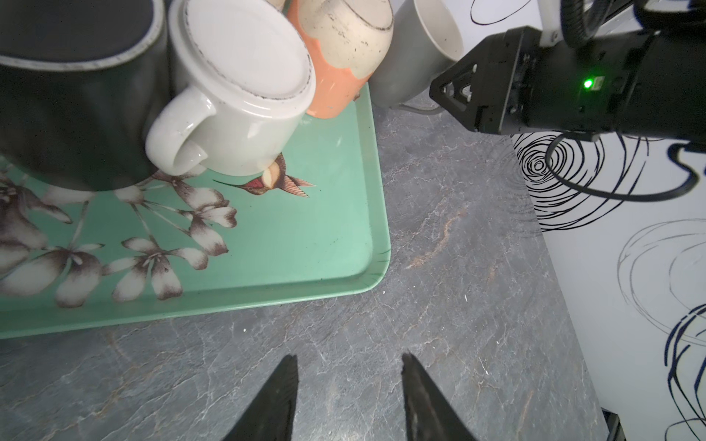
How far in front of the end effector tip, along its axis, is the white mug at x=245, y=87 in metres?
0.086 meters
To point the jaws dead-on at the white mug at x=245, y=87, how much should they move horizontally and vertically in the gripper frame in metres?
0.056 meters left, 0.089 meters up
